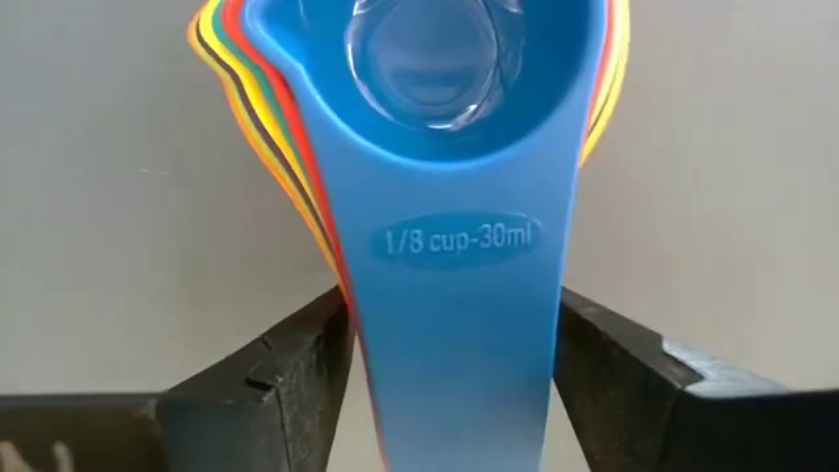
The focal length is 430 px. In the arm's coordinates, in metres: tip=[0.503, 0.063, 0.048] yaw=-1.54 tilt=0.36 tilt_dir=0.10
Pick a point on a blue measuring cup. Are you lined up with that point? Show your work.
Blue measuring cup: pixel (443, 84)
Where the gripper would land: (458, 310)
Offset right in the image: about -0.005 m
Offset up in the image: about 0.046 m
Image right, in the arm's axes = (cos(yaw), sin(yaw)) = (cos(-1.54), sin(-1.54)) = (0.031, -1.000)
Image up, in the arm's axes = (-sin(yaw), cos(yaw)) = (1.000, 0.031)
Move = offset right * image right + offset up * image up = -0.005 * (0.031, -1.000) + 0.046 * (1.000, 0.031) = (0.046, 0.006) m
Goal = tip + move = (0.503, 0.063) + (0.046, 0.006) = (0.549, 0.069) m
Length of the move = sqrt(0.046^2 + 0.006^2) = 0.046 m
Lined up (within 0.02 m)? 0.046 >= 0.02, so no
